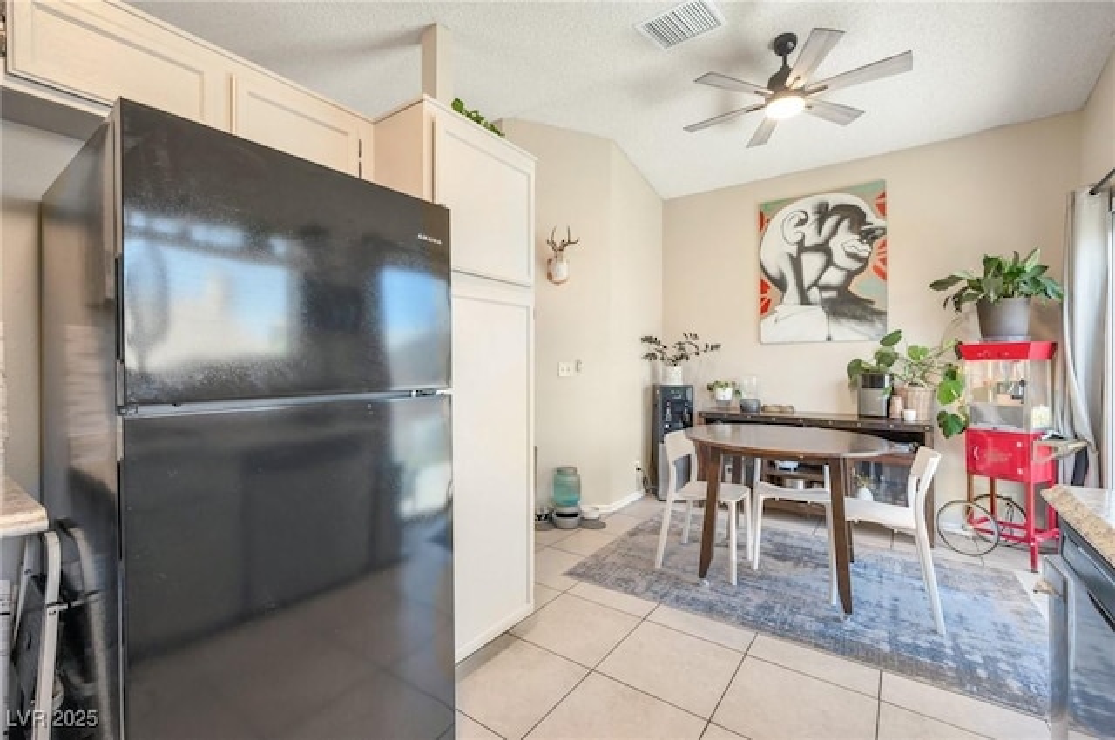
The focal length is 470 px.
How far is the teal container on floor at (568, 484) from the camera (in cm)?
365.0
